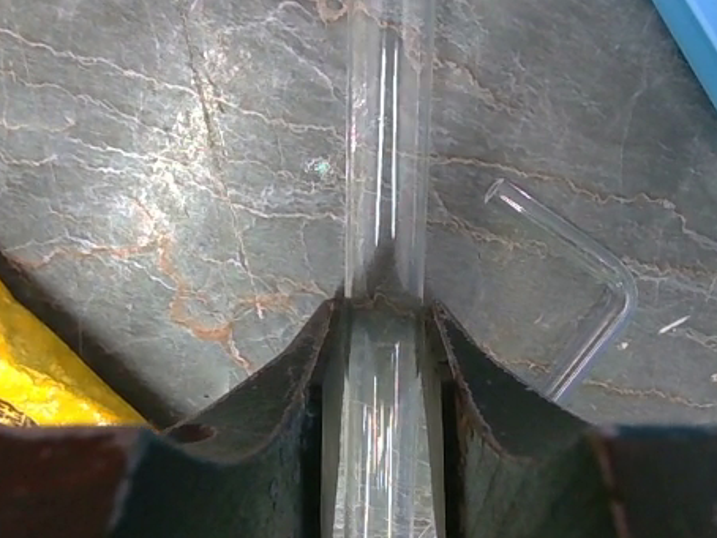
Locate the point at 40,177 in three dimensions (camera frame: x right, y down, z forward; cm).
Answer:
(-7.5, -2.2, 14.9)

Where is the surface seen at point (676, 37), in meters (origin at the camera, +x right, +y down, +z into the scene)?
(0.068, -0.050, 0.127)

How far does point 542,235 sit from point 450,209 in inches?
0.91

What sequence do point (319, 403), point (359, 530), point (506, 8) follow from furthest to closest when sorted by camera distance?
point (359, 530) → point (506, 8) → point (319, 403)

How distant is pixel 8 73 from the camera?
5.62 inches

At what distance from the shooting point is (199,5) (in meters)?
0.136

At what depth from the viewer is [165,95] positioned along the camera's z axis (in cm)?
14.2

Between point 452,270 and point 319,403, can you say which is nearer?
point 319,403

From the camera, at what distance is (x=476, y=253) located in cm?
14.8

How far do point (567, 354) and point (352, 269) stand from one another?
58 millimetres

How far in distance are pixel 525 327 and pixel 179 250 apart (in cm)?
8.7

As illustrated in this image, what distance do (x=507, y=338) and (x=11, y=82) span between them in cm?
13.2

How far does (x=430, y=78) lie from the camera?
0.449 ft

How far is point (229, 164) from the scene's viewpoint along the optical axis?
14.6 cm

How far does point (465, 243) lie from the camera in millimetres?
148

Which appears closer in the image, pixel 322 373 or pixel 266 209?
pixel 322 373

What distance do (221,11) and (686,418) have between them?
15.2 centimetres

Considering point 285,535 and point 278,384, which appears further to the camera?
point 278,384

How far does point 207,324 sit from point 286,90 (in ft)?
0.199

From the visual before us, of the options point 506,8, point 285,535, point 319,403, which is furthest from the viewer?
point 506,8

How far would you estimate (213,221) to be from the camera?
150mm

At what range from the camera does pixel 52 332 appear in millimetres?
160

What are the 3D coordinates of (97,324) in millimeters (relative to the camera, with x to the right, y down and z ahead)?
(-66, 14, 159)
